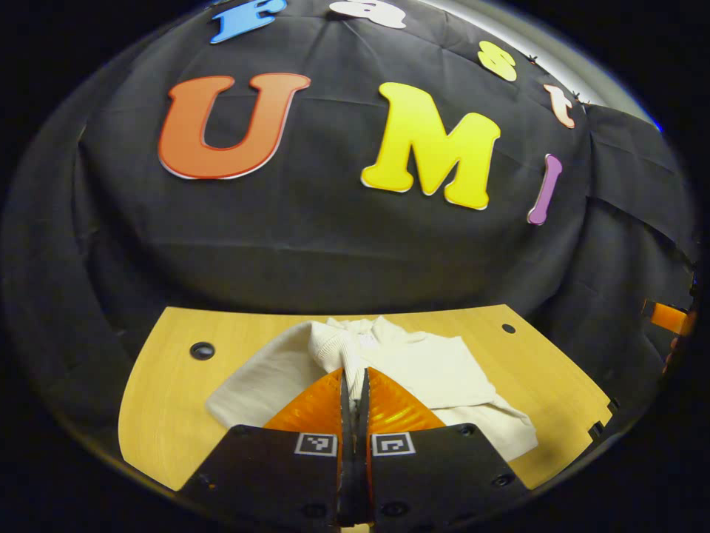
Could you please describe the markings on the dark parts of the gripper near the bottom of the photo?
Each dark part carries a small square black-and-white marker, similar to a printed tag.
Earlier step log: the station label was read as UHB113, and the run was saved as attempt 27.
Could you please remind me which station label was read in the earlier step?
The station label was read as UHB113.
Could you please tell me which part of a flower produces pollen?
The anther, part of the stamen
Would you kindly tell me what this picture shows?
A gripper with orange fingers reaches towards a cream-white cloth item on a wooden table, in front of a black fabric backdrop decorated with colourful letters.
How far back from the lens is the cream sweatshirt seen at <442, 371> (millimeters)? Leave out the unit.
404
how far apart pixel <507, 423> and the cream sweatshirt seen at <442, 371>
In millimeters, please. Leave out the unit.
189
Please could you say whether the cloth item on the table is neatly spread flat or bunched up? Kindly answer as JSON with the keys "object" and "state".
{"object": "cloth item", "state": "bunched up"}
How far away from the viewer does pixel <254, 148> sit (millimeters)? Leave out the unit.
380
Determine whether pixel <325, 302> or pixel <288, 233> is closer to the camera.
pixel <288, 233>
